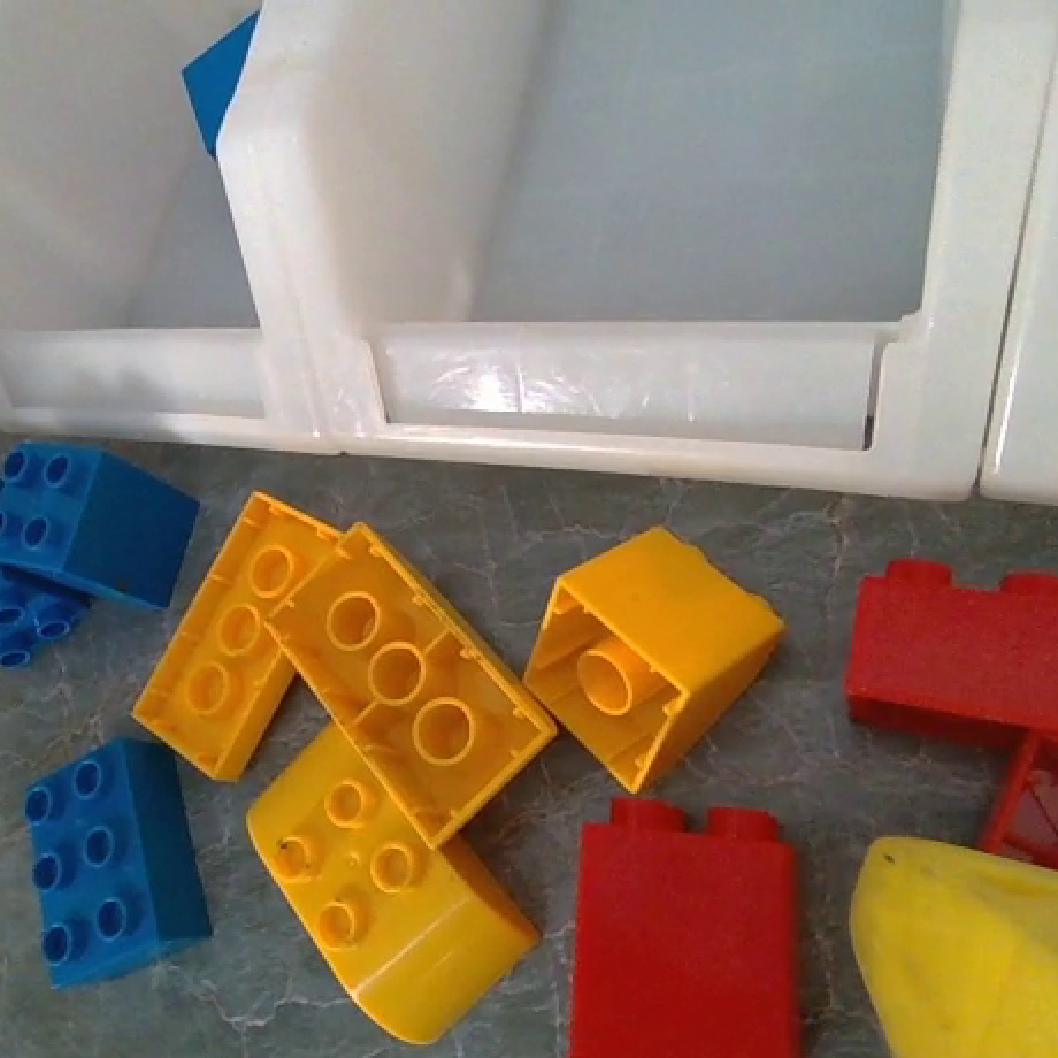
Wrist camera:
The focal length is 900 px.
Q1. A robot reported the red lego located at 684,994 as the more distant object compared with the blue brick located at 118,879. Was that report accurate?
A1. no

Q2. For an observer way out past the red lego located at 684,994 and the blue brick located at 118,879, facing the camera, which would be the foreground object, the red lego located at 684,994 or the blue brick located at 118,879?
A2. the blue brick

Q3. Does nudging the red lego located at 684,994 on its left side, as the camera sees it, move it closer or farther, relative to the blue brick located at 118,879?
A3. farther

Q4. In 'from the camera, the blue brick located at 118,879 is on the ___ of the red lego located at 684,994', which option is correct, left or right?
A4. left

